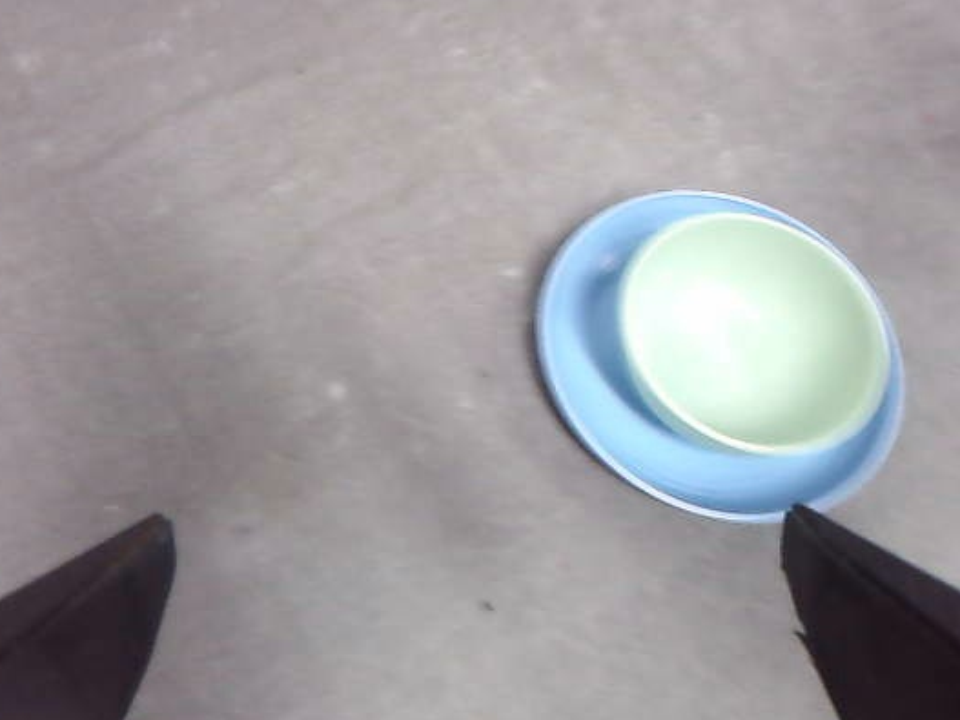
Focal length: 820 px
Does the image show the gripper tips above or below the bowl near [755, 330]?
The gripper tips appear below the bowl near [755, 330] in the image.
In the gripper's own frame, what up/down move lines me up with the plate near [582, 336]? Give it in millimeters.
Move the gripper 94 mm down.
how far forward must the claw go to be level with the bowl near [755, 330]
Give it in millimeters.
352 mm from the fingertips.
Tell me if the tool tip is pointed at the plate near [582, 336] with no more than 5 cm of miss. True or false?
false
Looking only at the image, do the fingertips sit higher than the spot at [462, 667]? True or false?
True.
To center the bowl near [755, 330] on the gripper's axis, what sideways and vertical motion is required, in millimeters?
Move 159 mm to the right and 97 mm down.
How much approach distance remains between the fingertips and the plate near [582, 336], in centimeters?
Approx. 33.3 cm.
